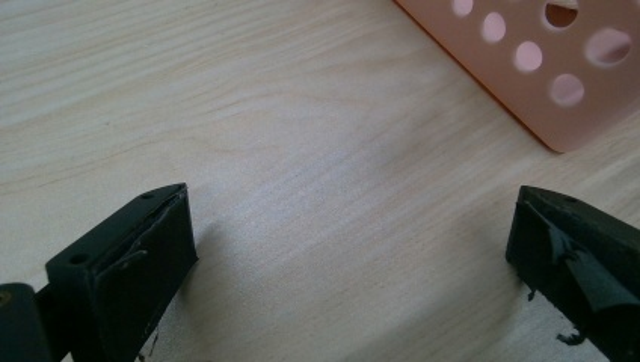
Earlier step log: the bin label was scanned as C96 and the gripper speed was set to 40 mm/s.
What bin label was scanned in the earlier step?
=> The bin label scanned was C96.
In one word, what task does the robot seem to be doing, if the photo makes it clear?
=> Unclear
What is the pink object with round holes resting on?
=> It is resting on a light wood-grain surface.
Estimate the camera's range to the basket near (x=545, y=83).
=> About 103 mm
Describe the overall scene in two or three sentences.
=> A pale wood-grain surface fills most of the view, with two black gripper fingers reaching in from the lower left and lower right. Part of a pink, basket-like object with round holes is visible in the upper right corner. The space between the fingers is empty.
